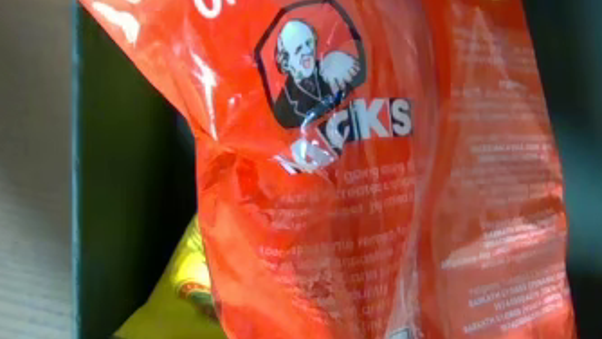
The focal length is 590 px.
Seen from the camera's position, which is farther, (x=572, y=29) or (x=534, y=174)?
(x=572, y=29)

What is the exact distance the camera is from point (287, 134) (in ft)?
0.296

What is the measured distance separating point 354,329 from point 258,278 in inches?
0.70

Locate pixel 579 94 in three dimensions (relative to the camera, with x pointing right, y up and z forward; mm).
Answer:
(103, 28, 209)

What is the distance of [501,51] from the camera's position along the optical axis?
13.0 cm

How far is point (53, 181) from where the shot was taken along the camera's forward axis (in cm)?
25.4

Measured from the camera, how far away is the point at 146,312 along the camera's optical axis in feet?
0.686

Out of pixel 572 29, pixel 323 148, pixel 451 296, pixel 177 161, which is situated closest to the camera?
pixel 323 148

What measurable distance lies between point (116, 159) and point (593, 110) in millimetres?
167

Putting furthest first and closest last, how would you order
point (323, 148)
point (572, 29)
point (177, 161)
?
1. point (177, 161)
2. point (572, 29)
3. point (323, 148)

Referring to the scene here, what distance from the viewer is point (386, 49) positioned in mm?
93

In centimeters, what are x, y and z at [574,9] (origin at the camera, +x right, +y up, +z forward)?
(9.7, 5.6, 20.2)

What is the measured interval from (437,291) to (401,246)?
0.081 feet

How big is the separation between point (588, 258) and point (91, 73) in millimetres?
190

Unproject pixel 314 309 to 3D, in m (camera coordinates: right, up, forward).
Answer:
(0.002, -0.022, 0.092)

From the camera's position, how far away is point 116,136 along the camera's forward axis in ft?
0.590

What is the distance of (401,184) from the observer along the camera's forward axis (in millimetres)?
94

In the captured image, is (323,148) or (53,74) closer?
(323,148)

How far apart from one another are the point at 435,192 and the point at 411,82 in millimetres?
25

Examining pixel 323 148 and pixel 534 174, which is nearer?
pixel 323 148

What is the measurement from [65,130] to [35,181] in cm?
2.7

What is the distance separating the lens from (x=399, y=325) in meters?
0.099

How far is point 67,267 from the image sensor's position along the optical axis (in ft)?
0.866
